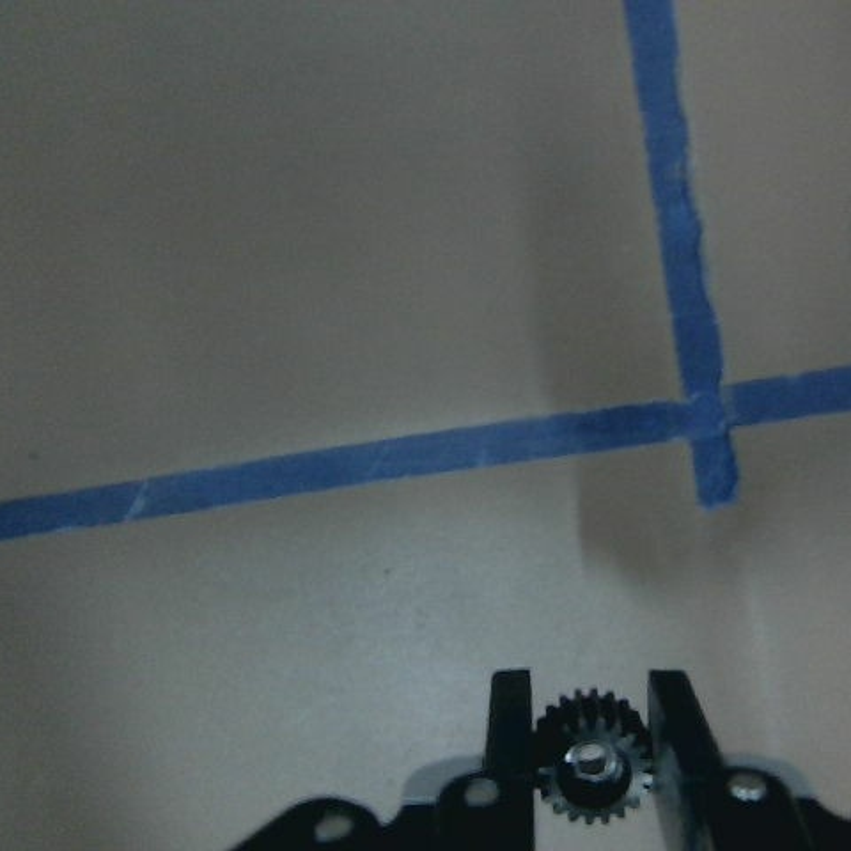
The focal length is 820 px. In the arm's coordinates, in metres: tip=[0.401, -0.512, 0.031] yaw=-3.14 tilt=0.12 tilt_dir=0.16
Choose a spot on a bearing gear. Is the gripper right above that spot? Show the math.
Bearing gear: pixel (593, 740)
Going straight down, the gripper lands at: (589, 722)
Error right in the picture: about 0.001 m
Error up in the picture: about 0.000 m
Picture right, in the arm's axes = (cos(yaw), sin(yaw)) = (cos(-3.14), sin(-3.14)) = (-1.000, -0.002)
Picture up, in the arm's axes = (-sin(yaw), cos(yaw)) = (0.002, -1.000)
Move = error right * picture right + error up * picture up = 0.001 * (-1.000, -0.002) + 0.000 * (0.002, -1.000) = (-0.001, 0.000) m
New position = tip + move = (0.401, -0.512) + (-0.001, 0.000) = (0.400, -0.512) m
Length of the move = sqrt((-0.001)^2 + 0.000^2) = 0.001 m
Lined up (within 0.02 m)? 0.001 < 0.02, so yes
